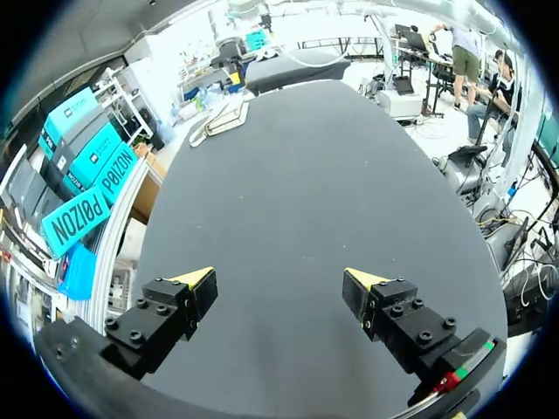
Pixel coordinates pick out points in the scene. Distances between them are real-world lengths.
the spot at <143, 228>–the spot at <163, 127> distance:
293 cm
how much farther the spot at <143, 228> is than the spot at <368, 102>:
54 cm
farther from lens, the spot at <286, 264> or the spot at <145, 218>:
the spot at <145, 218>
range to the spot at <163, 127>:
290 cm
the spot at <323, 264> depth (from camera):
24 cm
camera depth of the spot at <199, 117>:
340 cm
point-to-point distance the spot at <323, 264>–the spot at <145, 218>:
128 cm
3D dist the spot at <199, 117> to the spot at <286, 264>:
413 cm
